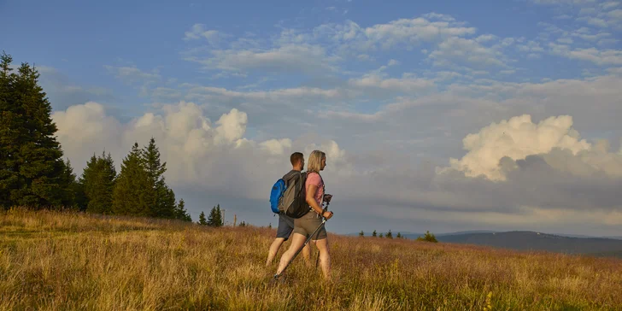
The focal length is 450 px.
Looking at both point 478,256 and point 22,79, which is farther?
point 22,79

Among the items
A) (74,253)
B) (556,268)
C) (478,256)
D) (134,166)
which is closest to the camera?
(74,253)

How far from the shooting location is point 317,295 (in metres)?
5.65

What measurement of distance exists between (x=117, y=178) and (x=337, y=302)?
2062 inches

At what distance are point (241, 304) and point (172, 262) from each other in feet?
8.14

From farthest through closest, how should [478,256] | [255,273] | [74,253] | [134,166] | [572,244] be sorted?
[134,166] > [572,244] > [478,256] > [74,253] > [255,273]

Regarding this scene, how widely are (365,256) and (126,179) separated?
123ft

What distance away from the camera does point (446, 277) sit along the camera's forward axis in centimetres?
833

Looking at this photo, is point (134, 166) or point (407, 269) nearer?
point (407, 269)

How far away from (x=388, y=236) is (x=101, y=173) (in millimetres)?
33154

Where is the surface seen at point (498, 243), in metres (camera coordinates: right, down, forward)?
(14.39, 6.78, 34.38)

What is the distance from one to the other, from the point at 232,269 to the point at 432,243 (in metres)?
25.4

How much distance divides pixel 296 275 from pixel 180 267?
1.89 metres

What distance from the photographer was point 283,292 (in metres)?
5.63

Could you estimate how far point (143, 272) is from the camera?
5.84 m

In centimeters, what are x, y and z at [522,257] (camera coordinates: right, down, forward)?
(939, 453, 1989)

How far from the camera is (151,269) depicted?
680cm

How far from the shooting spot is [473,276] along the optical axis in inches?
350

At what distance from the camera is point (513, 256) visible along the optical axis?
2048 cm

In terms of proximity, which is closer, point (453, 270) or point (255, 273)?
point (255, 273)

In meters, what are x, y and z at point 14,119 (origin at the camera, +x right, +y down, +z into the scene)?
(-15.82, -1.94, 23.94)

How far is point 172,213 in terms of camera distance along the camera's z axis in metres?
47.1

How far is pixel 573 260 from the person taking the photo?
18172mm
